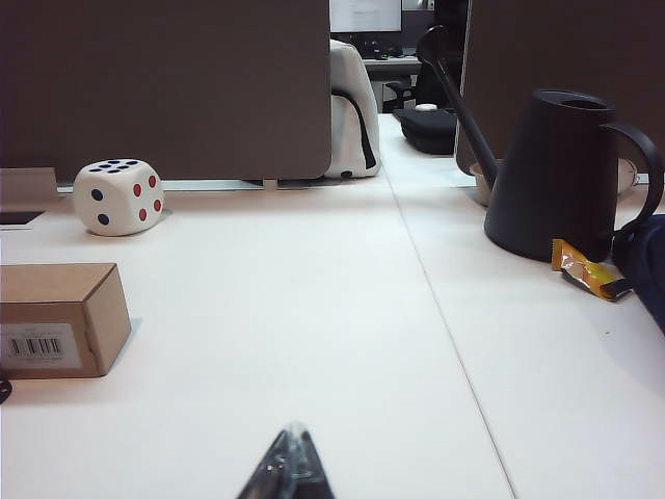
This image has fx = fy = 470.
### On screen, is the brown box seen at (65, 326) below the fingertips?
no

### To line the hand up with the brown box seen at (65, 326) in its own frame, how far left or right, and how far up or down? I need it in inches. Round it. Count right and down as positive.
[-8, 6]

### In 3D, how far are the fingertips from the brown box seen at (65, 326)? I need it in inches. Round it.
12

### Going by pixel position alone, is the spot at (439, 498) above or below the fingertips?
below

